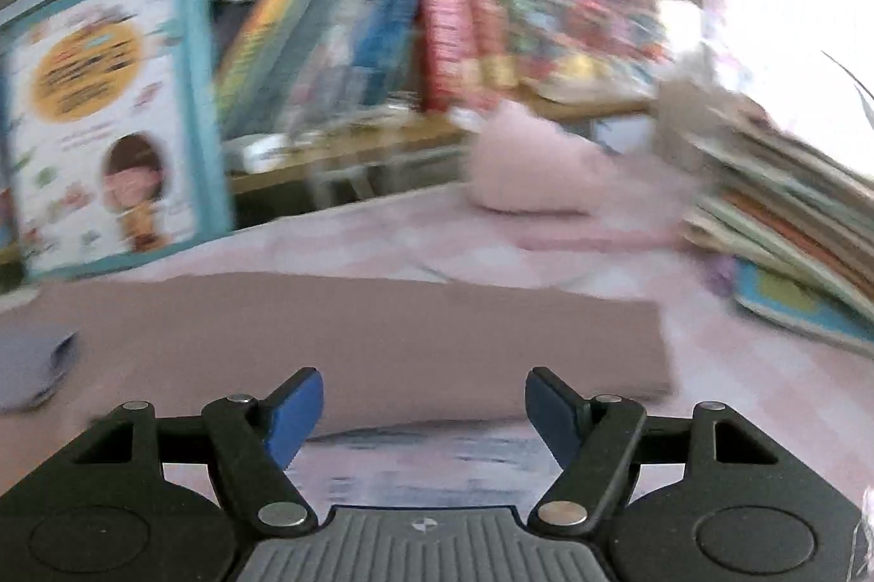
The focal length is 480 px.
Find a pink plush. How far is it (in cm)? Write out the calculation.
Pixel: (524, 165)
Endpoints: (474, 140), (599, 208)
Span in pixels = sqrt((599 - 474)^2 + (208 - 140)^2) = 142 px
Real span ≈ 10.5 cm
Depth = focal length * real span / span in pixels = 480 * 10.5 / 142 = 35.5 cm
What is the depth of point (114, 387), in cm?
22.5
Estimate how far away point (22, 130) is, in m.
0.337
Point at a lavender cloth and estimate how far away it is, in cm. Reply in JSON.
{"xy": [28, 374], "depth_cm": 22.3}
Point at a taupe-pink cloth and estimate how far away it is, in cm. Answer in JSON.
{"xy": [400, 351], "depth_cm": 23.8}
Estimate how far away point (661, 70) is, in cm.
45.6
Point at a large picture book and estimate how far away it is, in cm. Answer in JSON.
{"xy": [113, 130], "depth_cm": 34.9}
